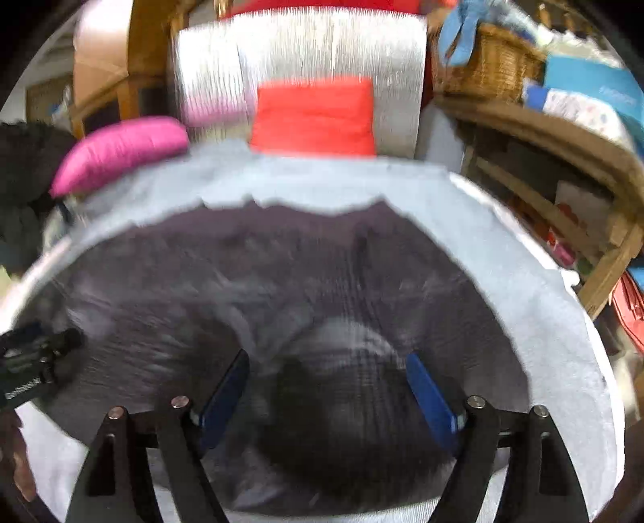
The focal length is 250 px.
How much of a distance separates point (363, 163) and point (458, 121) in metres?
0.45

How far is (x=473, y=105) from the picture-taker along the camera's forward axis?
380 millimetres

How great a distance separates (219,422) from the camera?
67 mm

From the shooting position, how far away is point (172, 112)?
25.34 inches

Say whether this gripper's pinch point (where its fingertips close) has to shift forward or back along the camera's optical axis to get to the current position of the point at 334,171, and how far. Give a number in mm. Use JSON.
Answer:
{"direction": "forward", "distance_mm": 326}

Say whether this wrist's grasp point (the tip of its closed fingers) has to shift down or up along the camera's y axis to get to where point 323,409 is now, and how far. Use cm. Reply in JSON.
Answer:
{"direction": "down", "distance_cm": 2.3}

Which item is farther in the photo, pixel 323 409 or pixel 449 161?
pixel 449 161

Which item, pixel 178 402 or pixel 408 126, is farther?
pixel 408 126

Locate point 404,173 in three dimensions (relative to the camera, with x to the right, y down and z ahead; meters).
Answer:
(0.167, -0.236, 0.468)

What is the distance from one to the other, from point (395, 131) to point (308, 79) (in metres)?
0.32

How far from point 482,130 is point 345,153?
49.4cm

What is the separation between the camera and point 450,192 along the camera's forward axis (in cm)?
41.8

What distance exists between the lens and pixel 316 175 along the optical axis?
1.431 feet

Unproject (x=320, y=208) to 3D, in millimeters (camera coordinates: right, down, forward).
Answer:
(-8, -106, 335)

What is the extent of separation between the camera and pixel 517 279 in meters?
0.23

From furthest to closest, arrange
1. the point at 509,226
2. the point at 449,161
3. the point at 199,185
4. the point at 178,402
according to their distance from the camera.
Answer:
the point at 449,161
the point at 199,185
the point at 509,226
the point at 178,402

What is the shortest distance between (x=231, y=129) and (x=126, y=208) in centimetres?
52.8

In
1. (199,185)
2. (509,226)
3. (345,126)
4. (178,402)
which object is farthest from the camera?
(345,126)

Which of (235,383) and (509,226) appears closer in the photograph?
(235,383)

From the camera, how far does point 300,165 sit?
1.567 feet

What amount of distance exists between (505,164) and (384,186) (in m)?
0.54

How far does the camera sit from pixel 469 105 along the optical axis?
1.300 feet

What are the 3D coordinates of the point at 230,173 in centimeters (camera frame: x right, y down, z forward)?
(-20.1, -23.5, 45.8)

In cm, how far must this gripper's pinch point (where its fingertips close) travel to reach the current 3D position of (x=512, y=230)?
41.7

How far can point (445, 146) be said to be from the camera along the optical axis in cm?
67.5

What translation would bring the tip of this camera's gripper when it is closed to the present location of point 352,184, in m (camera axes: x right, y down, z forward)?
(0.046, -0.211, 0.278)

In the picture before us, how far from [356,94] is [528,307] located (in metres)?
0.67
